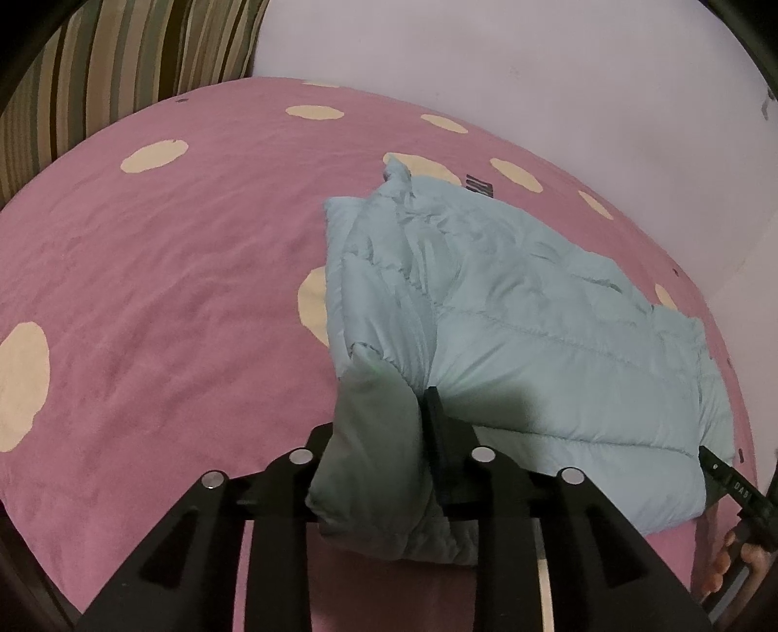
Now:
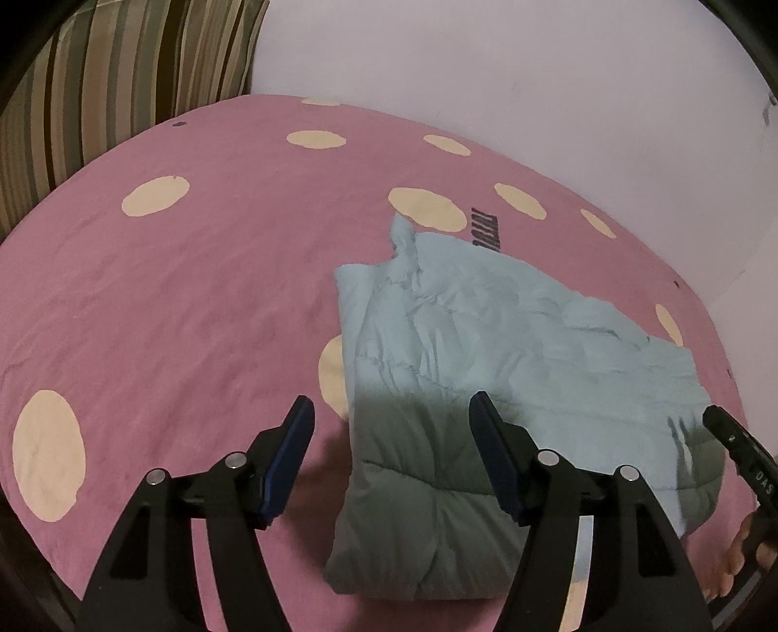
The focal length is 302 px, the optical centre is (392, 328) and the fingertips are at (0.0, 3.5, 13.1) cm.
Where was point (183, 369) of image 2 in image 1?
[153, 294]
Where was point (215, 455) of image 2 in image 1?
[173, 379]
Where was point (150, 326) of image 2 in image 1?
[128, 260]
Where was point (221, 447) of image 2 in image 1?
[182, 369]
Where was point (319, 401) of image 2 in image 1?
[296, 325]
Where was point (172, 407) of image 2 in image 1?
[135, 329]
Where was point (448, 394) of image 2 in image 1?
[437, 309]
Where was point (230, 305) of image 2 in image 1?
[209, 238]
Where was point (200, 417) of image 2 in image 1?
[163, 340]
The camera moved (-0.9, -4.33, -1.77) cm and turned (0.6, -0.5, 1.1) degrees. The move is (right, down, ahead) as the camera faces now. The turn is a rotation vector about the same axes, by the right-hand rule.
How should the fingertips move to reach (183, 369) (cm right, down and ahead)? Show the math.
Match in image 1: (153, 294)
Lens distortion: too large to triangulate
Estimated depth ≈ 16.0 cm
Right of the camera ≈ -13.6 cm
Down from the camera ≈ 2.6 cm
From the fingertips = (right, down, depth) − fingertips = (-13.6, 2.6, 16.0) − (0.0, 3.5, 13.1) = (-13.6, -0.9, 2.9) cm
Between the fingers? no
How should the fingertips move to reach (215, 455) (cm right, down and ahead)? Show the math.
Match in image 1: (173, 379)
Lens distortion: too large to triangulate
Estimated depth ≈ 13.7 cm
Right of the camera ≈ -10.0 cm
Down from the camera ≈ 7.2 cm
From the fingertips = (right, down, depth) − fingertips = (-10.0, 7.2, 13.7) − (0.0, 3.5, 13.1) = (-10.0, 3.7, 0.6) cm
Between the fingers? no
